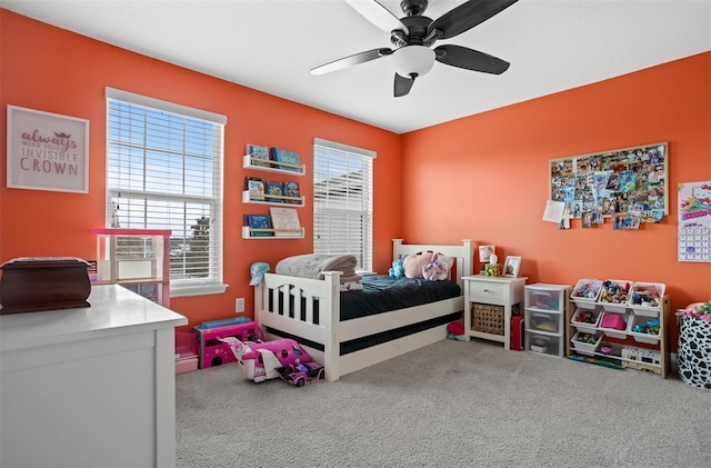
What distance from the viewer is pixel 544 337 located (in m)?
3.46

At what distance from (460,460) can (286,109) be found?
129 inches

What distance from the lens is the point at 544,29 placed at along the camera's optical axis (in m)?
2.54

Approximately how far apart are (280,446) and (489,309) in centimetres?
252

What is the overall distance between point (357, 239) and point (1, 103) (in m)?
3.24

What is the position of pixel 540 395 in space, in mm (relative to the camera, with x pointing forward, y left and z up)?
(2506, -1210, -1054)

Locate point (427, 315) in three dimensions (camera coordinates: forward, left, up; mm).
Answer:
(3586, -671, -759)

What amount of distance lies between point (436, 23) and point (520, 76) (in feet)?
5.49

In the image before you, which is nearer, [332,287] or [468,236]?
[332,287]

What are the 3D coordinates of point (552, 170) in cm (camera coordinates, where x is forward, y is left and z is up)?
(370, -190, 61)

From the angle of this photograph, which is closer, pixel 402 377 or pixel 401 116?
pixel 402 377

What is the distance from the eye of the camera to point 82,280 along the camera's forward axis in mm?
1093

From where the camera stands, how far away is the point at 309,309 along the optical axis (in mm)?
2953

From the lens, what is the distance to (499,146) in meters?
4.09

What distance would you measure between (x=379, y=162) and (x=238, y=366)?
9.55 ft

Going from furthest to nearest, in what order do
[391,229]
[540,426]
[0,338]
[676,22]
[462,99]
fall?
[391,229], [462,99], [676,22], [540,426], [0,338]

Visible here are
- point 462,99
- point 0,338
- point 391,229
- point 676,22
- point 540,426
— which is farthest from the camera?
point 391,229

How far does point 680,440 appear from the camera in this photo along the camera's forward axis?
194cm

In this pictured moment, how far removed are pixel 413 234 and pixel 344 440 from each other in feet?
10.7

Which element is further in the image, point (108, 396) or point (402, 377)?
point (402, 377)

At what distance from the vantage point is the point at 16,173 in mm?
2377

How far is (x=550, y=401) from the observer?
2.40m

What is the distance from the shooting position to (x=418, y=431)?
6.66ft
